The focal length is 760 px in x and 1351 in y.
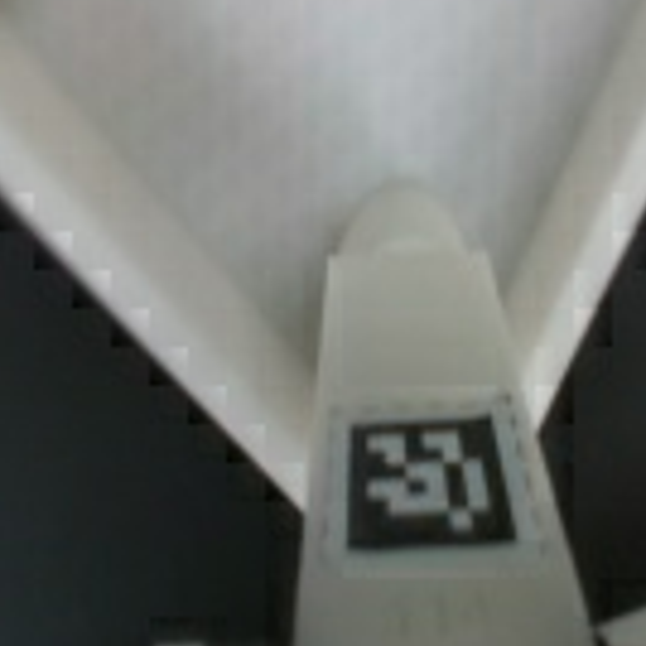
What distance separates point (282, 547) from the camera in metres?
0.193

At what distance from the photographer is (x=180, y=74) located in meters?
0.172

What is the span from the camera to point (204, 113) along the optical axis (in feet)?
0.567

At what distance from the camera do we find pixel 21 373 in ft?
0.612

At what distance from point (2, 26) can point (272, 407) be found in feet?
0.243

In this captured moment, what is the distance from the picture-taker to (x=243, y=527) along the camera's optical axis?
19.2 centimetres

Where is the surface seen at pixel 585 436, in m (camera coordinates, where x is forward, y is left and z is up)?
(0.184, -0.065, -0.016)

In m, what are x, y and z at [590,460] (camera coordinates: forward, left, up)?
(0.185, -0.066, -0.019)

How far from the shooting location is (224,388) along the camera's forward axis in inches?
6.45

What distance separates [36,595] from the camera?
0.198 meters

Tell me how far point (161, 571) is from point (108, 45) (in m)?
0.073

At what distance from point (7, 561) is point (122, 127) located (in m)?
0.070

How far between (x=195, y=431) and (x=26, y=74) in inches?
2.29

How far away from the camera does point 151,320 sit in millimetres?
162

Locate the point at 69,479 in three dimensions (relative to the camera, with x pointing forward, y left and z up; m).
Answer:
(0.191, 0.061, -0.021)

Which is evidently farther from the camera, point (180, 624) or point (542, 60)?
point (180, 624)

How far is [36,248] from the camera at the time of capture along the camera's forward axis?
0.181 metres

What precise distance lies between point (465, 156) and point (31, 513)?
11.5 centimetres

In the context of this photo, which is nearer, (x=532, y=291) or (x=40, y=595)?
(x=532, y=291)

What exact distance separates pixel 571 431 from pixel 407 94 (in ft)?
0.206
